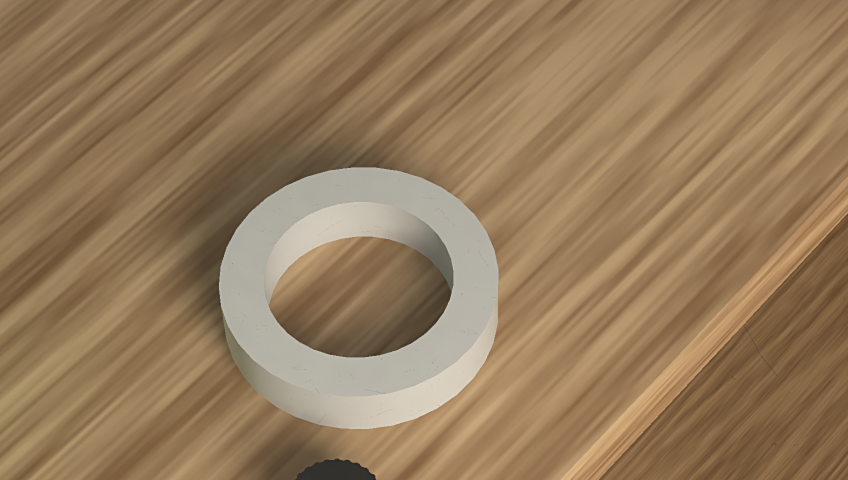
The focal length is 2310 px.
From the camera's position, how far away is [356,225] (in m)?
0.96

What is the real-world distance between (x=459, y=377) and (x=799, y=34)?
0.24 m

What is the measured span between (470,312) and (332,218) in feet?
0.26

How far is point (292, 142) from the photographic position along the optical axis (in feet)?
3.27

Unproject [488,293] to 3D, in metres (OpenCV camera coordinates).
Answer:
(0.026, 0.021, 0.918)

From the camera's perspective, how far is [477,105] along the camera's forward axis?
1.01m

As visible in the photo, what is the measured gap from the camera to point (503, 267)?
37.60 inches

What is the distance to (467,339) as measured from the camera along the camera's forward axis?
2.972ft

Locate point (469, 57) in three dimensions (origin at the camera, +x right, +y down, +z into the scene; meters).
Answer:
(0.020, -0.081, 1.022)

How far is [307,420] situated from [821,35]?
29.7 cm

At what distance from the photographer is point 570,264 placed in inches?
37.61

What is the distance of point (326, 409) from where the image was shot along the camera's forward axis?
902mm

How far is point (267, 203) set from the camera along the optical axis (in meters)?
0.95

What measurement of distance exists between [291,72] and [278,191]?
3.44 inches

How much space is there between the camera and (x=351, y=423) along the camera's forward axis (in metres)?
0.91

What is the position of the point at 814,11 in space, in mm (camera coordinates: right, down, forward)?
(175, -102, 1034)

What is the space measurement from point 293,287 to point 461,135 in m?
0.10

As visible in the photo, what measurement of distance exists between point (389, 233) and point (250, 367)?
9.1cm
